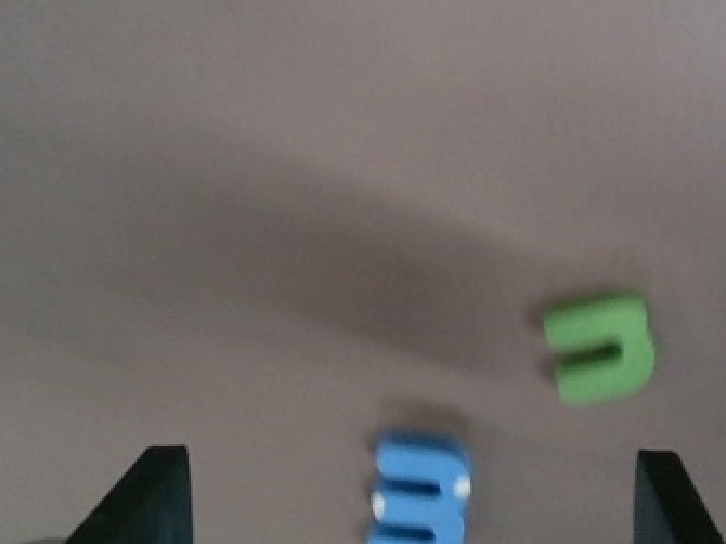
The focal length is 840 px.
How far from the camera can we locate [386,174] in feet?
0.64

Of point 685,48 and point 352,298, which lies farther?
point 352,298

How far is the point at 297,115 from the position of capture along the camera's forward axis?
0.19 meters

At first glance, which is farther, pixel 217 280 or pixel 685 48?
pixel 217 280

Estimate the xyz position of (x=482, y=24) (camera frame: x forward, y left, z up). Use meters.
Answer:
(0.179, -0.026, 0.054)

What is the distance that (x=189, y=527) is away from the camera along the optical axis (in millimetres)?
163

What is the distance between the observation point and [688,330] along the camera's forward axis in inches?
7.81

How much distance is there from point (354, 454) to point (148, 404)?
0.05 m

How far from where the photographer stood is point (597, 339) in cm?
19.5

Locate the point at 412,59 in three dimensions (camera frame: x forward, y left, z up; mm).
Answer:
(184, -11, 47)

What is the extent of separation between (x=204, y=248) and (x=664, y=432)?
0.403ft

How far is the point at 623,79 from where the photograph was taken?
17.9cm

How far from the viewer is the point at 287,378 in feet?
0.71

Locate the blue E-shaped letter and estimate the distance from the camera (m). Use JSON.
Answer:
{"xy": [419, 501], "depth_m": 0.217}

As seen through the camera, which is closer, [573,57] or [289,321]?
[573,57]

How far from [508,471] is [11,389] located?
12.8 centimetres

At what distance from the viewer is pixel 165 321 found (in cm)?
21.6

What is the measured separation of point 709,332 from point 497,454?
6.2 centimetres
